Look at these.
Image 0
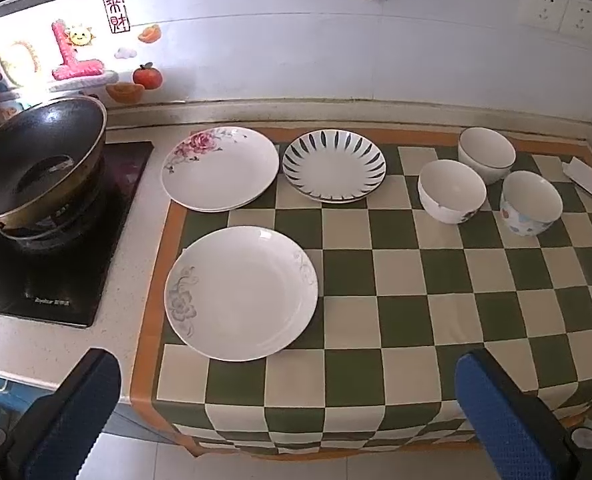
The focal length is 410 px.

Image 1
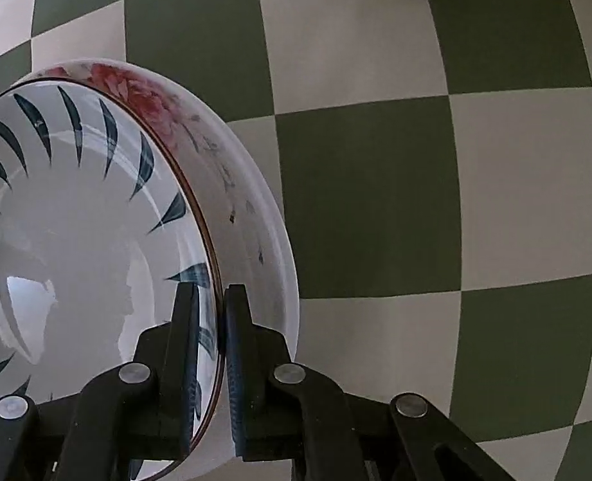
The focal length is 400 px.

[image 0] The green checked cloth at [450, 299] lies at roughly 56.9 centimeters from the camera.
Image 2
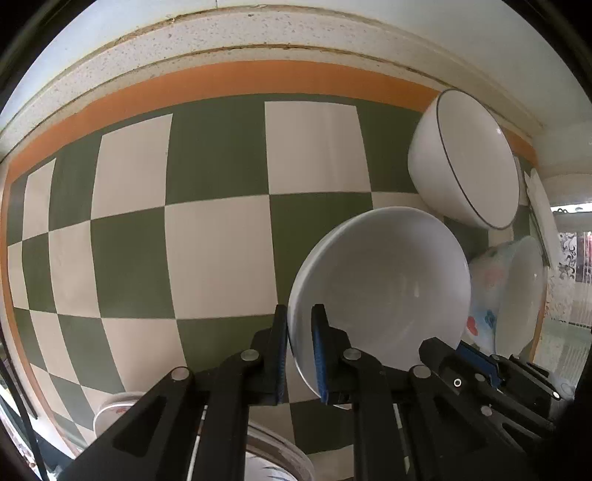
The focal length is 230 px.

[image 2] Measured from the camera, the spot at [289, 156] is 16.0 centimeters away.
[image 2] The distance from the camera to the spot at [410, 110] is 17.9 centimeters.
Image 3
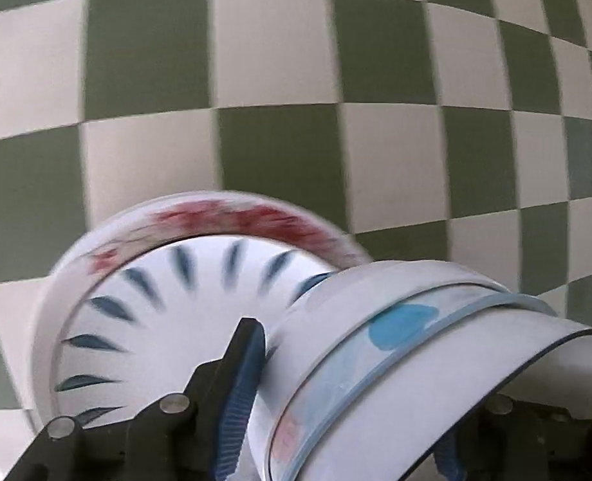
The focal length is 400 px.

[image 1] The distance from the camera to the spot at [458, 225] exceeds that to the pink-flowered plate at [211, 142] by 3.8 centimeters.
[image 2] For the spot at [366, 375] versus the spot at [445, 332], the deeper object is the spot at [445, 332].
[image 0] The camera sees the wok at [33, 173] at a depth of 66.1 centimeters.
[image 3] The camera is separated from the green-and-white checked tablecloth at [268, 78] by 21.4 centimeters.
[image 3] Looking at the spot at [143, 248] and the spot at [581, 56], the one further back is the spot at [581, 56].
